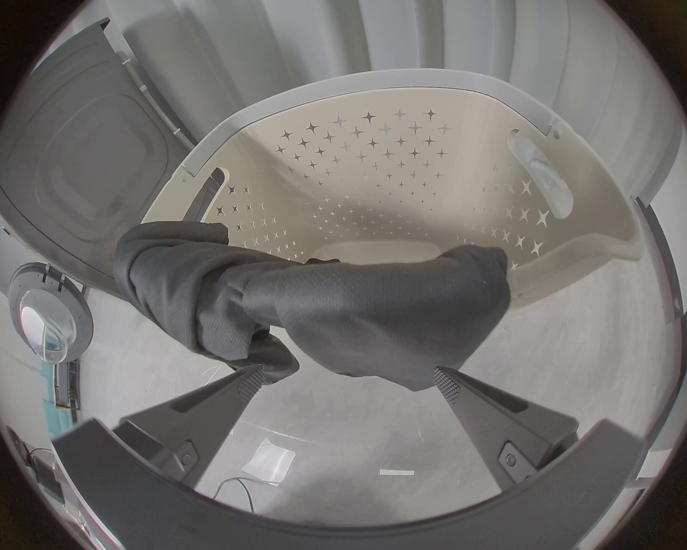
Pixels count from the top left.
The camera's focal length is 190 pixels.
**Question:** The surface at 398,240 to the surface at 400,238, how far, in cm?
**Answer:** 0.9 cm

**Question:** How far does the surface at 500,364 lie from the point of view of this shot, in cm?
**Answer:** 28.3 cm

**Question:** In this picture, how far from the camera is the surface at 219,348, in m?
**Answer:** 0.091 m

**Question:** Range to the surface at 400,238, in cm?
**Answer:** 42.3 cm

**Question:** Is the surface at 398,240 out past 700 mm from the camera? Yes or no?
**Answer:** No

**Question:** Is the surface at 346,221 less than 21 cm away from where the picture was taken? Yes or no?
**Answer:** No

